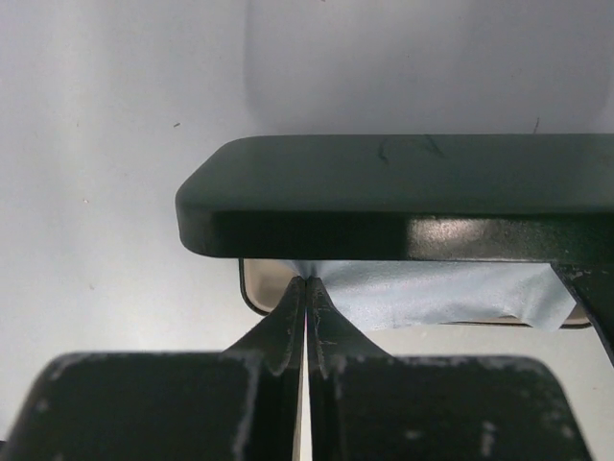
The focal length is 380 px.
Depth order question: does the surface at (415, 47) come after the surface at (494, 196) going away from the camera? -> yes
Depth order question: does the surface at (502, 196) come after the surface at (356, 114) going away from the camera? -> no
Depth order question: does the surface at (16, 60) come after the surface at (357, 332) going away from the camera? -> yes
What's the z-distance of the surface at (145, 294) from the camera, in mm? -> The depth is 196 millimeters.
